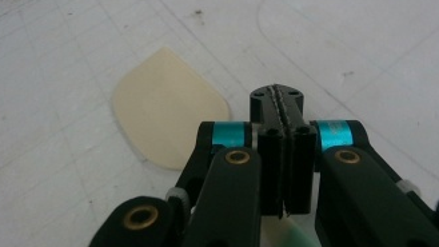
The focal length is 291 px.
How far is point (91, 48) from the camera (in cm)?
15.8
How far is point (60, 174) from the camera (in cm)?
12.0
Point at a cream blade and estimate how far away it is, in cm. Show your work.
Position in the image: (168, 106)
Opposite edges: (132, 143), (197, 75)
Span in the image = √((197 - 132)² + (143 - 75)²) = 94 px
Actual span ≈ 4.1 cm
Depth = focal length · actual span / span in the image = 291 · 4.1 / 94 = 12.7 cm
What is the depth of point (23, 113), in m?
0.141
